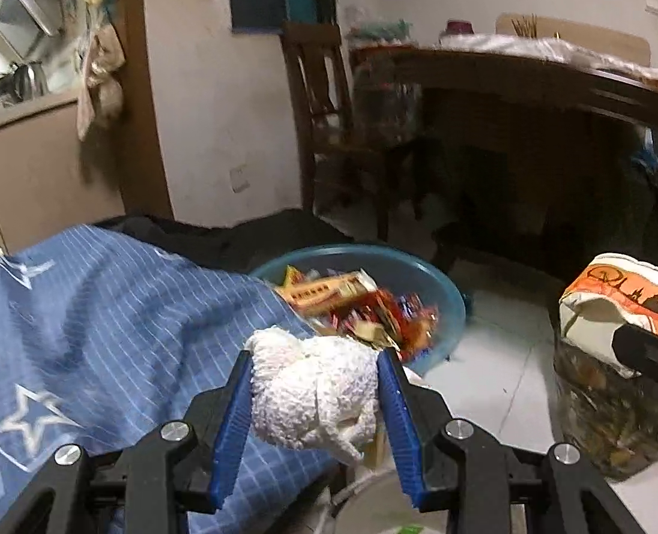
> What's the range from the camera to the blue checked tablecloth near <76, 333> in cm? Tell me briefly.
About 32.9 cm from the camera.
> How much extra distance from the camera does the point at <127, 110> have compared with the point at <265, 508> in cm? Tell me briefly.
Just about 76.4 cm.
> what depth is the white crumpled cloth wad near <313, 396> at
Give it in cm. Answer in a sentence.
I'd estimate 10.1 cm.
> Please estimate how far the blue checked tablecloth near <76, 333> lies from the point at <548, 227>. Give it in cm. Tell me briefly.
Around 124.9 cm, point to point.
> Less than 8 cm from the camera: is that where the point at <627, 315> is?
Nope.
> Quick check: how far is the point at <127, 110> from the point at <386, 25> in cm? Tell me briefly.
Roughly 124.7 cm.
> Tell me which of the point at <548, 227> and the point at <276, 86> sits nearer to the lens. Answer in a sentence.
The point at <548, 227> is nearer the lens.
